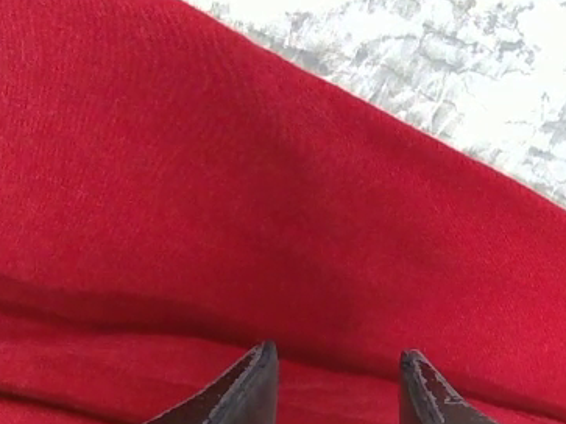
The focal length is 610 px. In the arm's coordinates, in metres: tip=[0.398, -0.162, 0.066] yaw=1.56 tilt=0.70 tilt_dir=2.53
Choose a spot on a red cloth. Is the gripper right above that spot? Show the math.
Red cloth: at (116, 195)
Going straight down, the gripper lands at: (276, 301)
Error right in the image ~ -0.043 m
Error up in the image ~ 0.036 m
Image right, in the arm's axes = (cos(yaw), sin(yaw)) = (cos(1.56), sin(1.56)) = (0.011, 1.000)
Image up, in the arm's axes = (-sin(yaw), cos(yaw)) = (-1.000, 0.011)
Move = error right * image right + error up * image up = -0.043 * (0.011, 1.000) + 0.036 * (-1.000, 0.011) = (-0.036, -0.043) m
Goal = tip + move = (0.398, -0.162) + (-0.036, -0.043) = (0.362, -0.205) m
Length of the move = sqrt((-0.036)**2 + (-0.043)**2) = 0.056 m
Lined up (within 0.02 m)? 0.056 >= 0.02, so no
